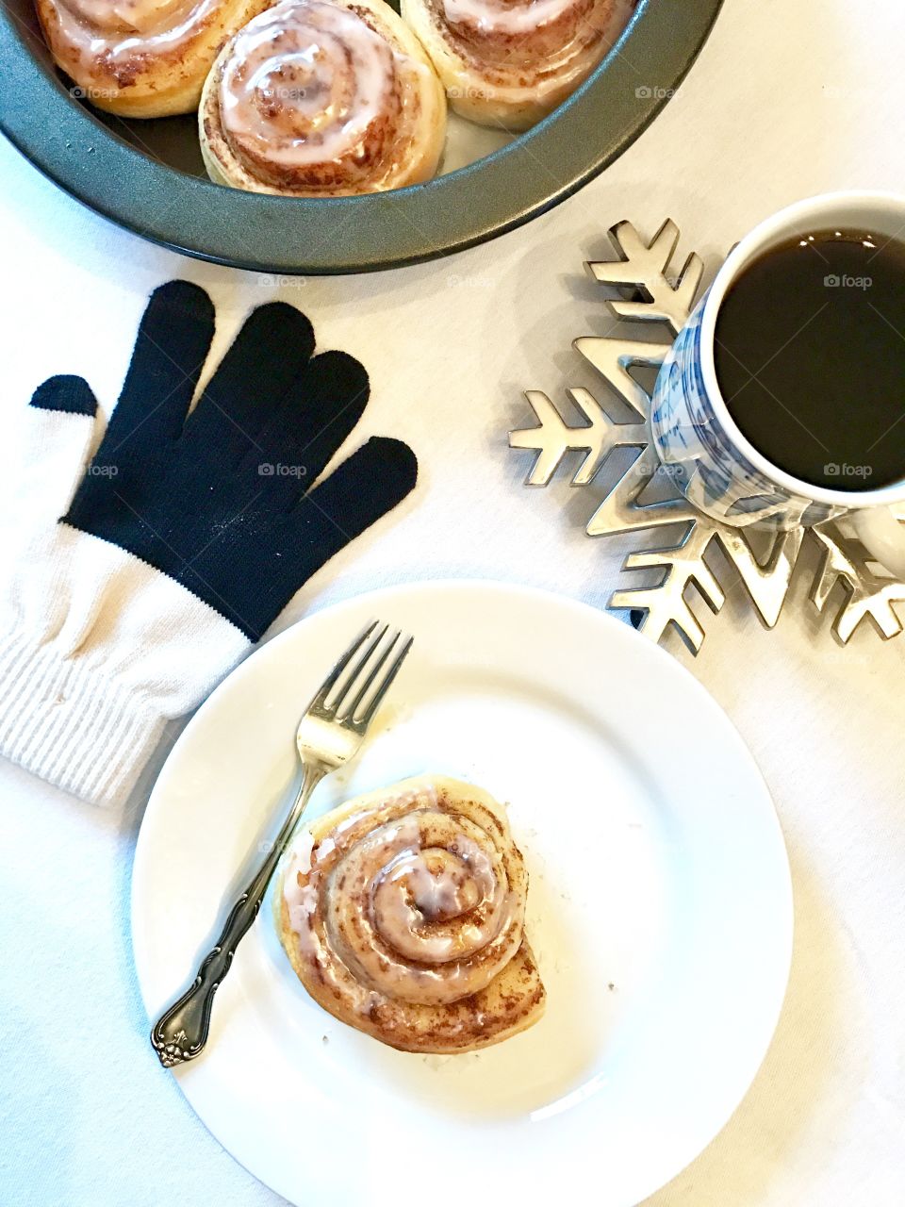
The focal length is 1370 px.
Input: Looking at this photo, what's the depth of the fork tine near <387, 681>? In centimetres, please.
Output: Depth: 50.8 centimetres.
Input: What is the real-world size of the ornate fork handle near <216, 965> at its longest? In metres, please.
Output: 0.122 metres.
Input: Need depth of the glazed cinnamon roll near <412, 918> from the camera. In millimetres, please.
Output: About 483 millimetres.
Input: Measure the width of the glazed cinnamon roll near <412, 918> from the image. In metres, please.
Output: About 0.090 metres.
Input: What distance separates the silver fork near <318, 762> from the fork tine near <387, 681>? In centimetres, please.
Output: My estimate is 4.0 centimetres.
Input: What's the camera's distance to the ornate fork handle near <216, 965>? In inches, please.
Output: Depth: 19.6 inches.
